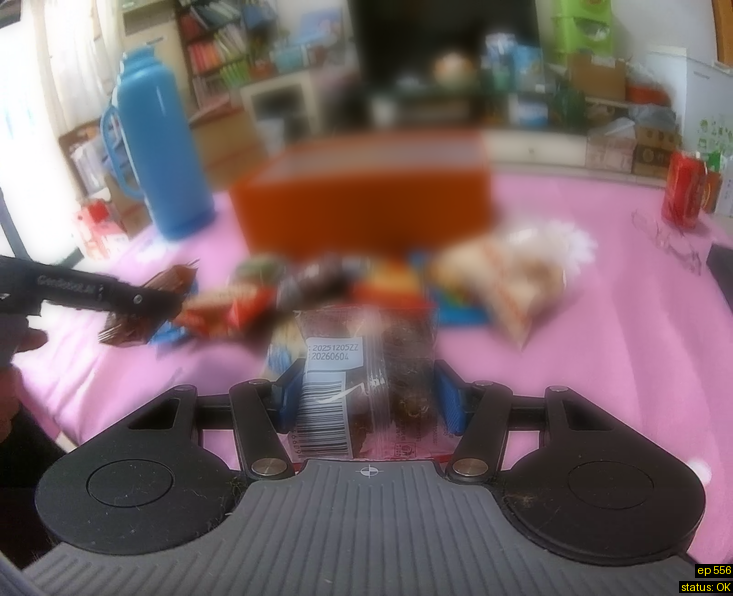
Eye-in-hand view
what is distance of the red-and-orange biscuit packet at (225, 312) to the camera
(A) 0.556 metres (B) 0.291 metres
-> (B) 0.291 metres
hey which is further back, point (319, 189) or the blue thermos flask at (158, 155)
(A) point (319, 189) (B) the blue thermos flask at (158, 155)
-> (B) the blue thermos flask at (158, 155)
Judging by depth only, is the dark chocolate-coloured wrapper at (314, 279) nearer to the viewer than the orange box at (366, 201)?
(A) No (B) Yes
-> (B) Yes
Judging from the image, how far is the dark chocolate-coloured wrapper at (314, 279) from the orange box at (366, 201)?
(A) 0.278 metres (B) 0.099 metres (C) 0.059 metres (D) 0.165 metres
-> (B) 0.099 metres
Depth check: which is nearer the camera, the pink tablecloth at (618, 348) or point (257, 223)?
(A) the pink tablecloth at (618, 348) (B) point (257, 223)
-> (A) the pink tablecloth at (618, 348)
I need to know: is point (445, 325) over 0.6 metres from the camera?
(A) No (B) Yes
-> (A) No
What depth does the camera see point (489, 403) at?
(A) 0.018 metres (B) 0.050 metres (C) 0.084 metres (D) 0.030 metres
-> (C) 0.084 metres
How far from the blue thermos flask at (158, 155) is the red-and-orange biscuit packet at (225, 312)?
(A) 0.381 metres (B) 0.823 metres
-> (A) 0.381 metres
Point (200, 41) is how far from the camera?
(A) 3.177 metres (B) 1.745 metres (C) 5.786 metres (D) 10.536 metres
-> (B) 1.745 metres
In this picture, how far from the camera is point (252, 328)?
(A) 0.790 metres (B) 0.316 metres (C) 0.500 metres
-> (B) 0.316 metres
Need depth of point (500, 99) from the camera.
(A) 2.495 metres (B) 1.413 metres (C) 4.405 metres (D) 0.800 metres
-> (B) 1.413 metres
